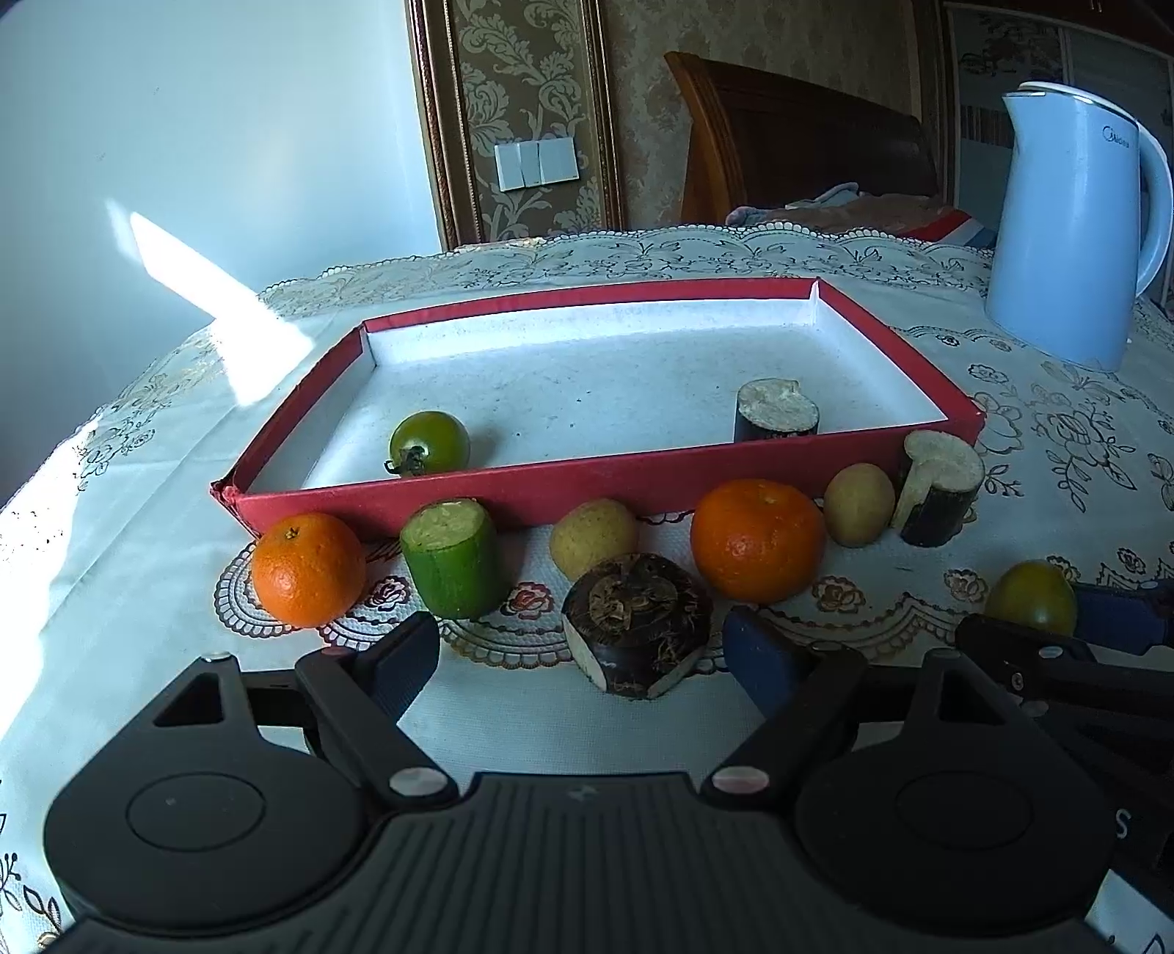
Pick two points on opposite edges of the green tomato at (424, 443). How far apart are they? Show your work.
Physical size ≈ 3.4 cm
Edge pixels: (389, 443), (469, 443)
Size in pixels = 469 - 389 = 80 px
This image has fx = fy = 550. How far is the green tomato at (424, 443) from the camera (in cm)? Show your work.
Depth = focal length * physical size / size in pixels = 550 * 3.4 / 80 = 23.4 cm
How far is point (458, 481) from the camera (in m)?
0.19
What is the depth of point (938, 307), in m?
0.38
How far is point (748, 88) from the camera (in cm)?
107.8
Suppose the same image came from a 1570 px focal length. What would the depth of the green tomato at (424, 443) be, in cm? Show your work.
Depth = focal length * physical size / size in pixels = 1570 * 3.4 / 80 = 66.7 cm
